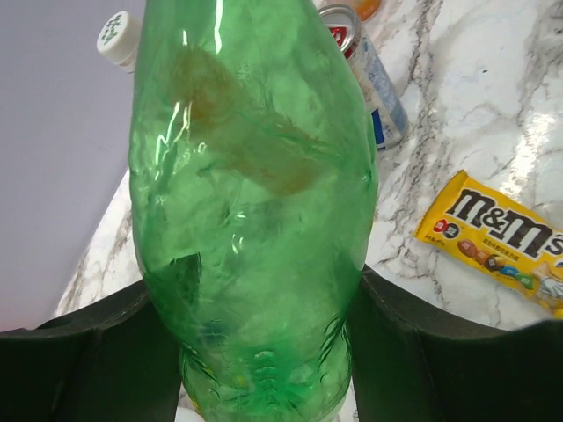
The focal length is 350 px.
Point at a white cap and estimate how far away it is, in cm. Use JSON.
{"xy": [120, 35], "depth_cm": 19.8}
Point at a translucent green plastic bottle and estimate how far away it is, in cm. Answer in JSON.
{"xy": [255, 175], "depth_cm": 7.4}
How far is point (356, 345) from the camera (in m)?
0.106
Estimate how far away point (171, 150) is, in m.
0.074
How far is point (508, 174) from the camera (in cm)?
27.1
